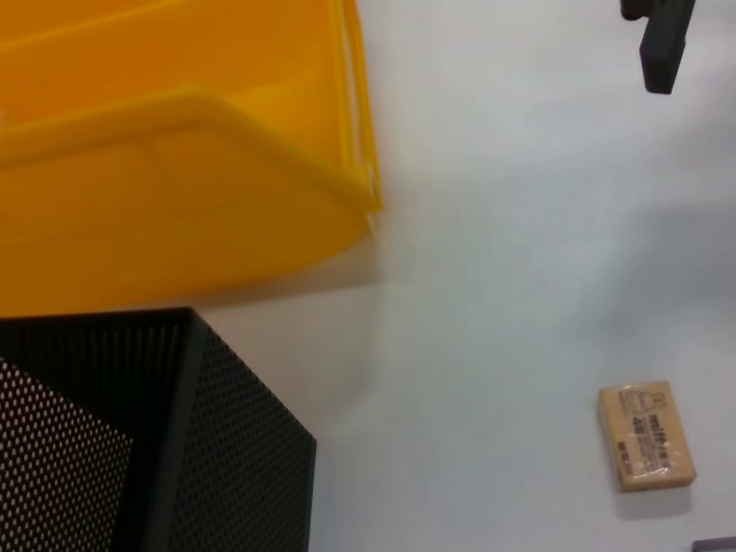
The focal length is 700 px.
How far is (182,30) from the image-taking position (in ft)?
1.06

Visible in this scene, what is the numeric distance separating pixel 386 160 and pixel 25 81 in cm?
17.8

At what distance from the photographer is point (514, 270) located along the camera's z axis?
0.28 metres

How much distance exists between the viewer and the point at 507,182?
301mm

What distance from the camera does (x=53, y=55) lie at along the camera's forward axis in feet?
1.08

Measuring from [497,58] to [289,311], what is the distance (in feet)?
0.52

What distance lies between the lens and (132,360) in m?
0.19

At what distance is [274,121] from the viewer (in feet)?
1.14

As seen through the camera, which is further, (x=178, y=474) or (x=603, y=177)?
(x=603, y=177)

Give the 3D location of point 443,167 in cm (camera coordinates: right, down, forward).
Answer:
(3.7, -5.0, 31.3)

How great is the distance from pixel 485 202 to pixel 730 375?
0.11 metres

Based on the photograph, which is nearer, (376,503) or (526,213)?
(376,503)

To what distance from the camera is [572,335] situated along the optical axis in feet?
0.86

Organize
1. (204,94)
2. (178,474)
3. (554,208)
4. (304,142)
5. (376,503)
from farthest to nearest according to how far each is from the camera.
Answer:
(304,142) → (554,208) → (376,503) → (204,94) → (178,474)

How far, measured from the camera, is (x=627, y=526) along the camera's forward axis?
226 millimetres

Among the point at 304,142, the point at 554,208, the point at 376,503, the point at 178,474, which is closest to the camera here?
the point at 178,474

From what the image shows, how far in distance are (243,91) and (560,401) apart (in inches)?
8.59

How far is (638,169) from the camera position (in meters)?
0.29

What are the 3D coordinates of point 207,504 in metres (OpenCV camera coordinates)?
(-0.036, 0.052, 0.164)

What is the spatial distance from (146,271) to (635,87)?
0.22m

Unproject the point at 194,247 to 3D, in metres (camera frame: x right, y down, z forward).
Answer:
(-0.063, -0.012, 0.268)

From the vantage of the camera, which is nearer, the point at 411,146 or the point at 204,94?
the point at 204,94

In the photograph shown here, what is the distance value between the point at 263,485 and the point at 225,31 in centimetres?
21.6
